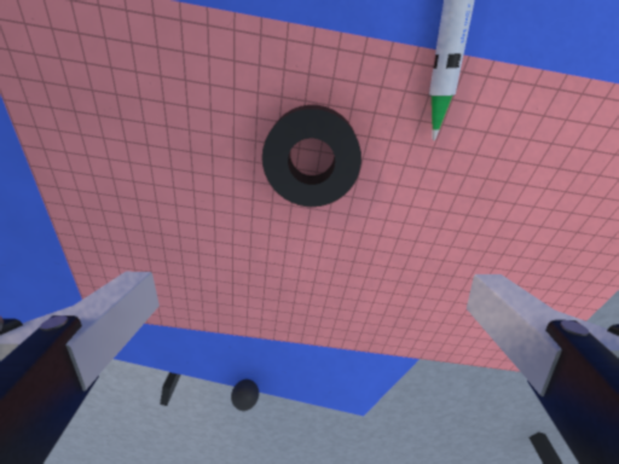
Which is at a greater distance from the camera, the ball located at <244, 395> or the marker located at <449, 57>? ball
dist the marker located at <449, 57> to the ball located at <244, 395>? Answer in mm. 380
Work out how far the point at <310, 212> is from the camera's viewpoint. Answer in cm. 23.0
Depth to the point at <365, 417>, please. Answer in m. 2.252
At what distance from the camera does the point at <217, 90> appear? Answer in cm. 18.4
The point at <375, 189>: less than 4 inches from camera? no
